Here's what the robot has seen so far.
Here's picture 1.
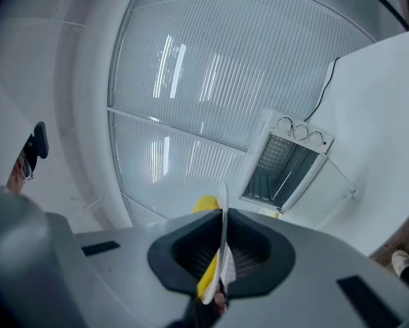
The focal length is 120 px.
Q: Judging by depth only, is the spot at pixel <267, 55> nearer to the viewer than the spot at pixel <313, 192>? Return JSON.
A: {"estimate": false}
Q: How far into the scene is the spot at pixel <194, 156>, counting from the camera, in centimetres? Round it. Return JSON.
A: {"estimate_cm": 81}
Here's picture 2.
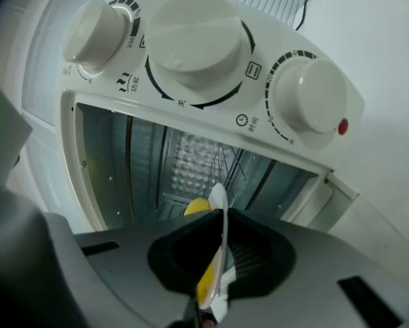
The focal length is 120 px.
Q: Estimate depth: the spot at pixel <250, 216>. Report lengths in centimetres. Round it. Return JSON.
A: {"estimate_cm": 7}
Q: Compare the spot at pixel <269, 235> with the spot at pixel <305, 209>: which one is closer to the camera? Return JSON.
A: {"estimate": "spot at pixel <269, 235>"}
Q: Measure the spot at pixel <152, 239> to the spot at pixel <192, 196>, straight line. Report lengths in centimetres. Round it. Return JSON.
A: {"estimate_cm": 33}
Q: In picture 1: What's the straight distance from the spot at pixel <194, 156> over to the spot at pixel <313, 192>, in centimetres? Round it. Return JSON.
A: {"estimate_cm": 69}
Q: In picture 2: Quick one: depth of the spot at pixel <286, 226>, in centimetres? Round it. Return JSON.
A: {"estimate_cm": 5}
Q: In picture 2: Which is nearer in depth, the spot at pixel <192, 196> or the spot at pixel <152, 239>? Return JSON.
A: {"estimate": "spot at pixel <152, 239>"}
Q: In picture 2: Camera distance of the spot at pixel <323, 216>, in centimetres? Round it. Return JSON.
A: {"estimate_cm": 7}
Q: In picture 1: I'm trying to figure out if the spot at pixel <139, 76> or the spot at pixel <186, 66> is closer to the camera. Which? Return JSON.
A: {"estimate": "spot at pixel <186, 66>"}
